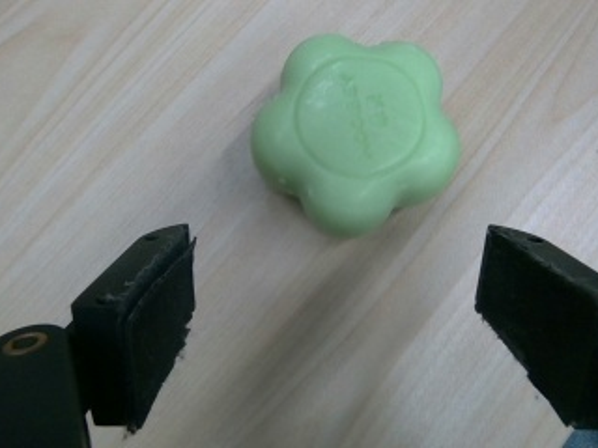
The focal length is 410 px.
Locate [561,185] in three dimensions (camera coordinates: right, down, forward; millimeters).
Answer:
(99, -14, 152)

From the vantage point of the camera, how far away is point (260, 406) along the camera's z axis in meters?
0.142

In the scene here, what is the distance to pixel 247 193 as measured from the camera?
15.4 centimetres

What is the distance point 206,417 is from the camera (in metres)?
0.142

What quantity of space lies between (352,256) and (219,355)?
6.0cm

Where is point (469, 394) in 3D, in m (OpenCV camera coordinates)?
(0.060, 0.060, 0.141)

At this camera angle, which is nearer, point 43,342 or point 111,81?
point 43,342

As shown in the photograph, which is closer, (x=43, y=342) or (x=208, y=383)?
(x=43, y=342)

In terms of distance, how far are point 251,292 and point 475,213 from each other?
0.088 meters

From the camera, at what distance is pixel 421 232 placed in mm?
150

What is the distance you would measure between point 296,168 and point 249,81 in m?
0.060

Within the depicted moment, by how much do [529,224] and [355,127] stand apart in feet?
0.265

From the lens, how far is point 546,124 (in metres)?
0.155

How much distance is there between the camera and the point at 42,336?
0.212 feet

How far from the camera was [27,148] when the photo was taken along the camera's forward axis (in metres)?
0.159

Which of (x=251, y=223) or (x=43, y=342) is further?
(x=251, y=223)

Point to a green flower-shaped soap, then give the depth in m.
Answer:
[355, 131], 0.118 m

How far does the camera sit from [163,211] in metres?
0.153
